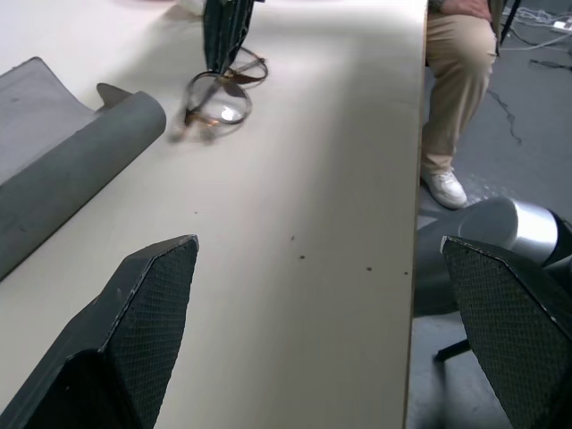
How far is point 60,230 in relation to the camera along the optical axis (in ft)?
0.672

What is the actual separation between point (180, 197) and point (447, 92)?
3.331ft

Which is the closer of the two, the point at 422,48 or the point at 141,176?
the point at 141,176

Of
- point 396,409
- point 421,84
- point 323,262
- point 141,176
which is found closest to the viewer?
point 396,409

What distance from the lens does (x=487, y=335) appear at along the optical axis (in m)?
0.080

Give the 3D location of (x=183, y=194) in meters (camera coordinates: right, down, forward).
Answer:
(-0.065, -0.014, 0.221)

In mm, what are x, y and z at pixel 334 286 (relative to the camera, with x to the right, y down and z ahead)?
(23, 34, 176)

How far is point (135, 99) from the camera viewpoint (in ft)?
0.811

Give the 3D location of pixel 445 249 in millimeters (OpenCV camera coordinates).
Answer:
(46, 9, 102)

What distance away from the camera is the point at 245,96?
0.946ft

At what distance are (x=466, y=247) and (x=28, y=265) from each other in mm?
211

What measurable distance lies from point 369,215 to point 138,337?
161 mm

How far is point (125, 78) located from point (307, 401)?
30.9 cm

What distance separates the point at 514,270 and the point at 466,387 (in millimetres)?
968

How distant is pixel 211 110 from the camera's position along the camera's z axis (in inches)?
10.61

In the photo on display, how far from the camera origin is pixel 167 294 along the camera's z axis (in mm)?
79

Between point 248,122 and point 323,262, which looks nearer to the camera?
point 323,262

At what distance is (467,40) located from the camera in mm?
914

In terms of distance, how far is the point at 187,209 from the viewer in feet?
0.696

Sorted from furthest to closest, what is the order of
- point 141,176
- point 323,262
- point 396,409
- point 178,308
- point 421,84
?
point 421,84 > point 141,176 > point 323,262 > point 396,409 > point 178,308

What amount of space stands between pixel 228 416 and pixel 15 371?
97 millimetres

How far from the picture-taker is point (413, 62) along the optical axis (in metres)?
0.326

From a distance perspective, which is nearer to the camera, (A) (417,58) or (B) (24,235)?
(B) (24,235)
